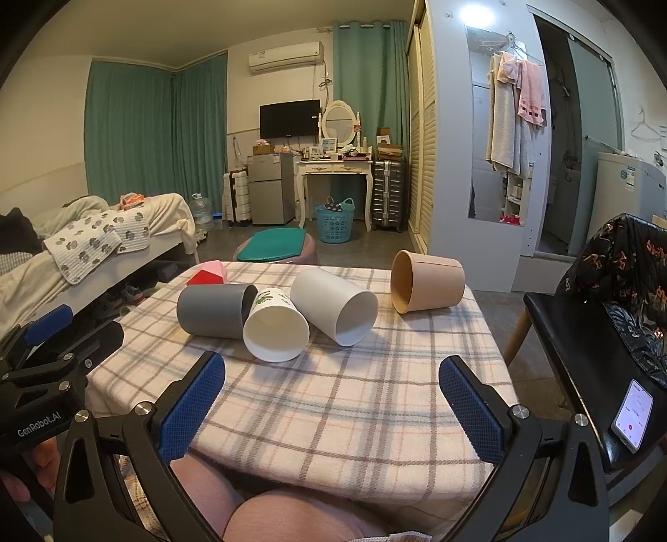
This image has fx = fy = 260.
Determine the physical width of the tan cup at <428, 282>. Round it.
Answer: About 8 centimetres.
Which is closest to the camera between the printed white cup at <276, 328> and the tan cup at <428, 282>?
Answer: The printed white cup.
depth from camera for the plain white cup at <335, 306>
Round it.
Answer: About 28 centimetres.
